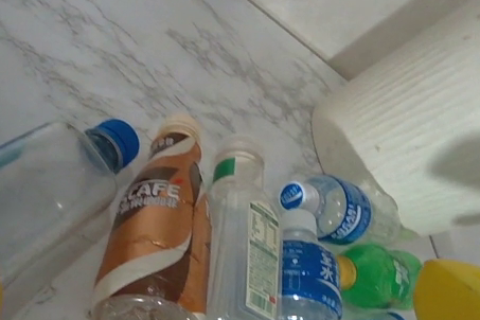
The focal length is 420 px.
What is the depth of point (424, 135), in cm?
43.4
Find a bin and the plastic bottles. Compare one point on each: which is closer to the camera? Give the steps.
Bin: pixel (415, 130), depth ≈ 43.9 cm
Plastic bottles: pixel (241, 236), depth ≈ 25.7 cm
Depths: 25.7 < 43.9
Answer: plastic bottles
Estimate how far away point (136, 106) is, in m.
0.328
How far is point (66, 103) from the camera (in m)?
0.281
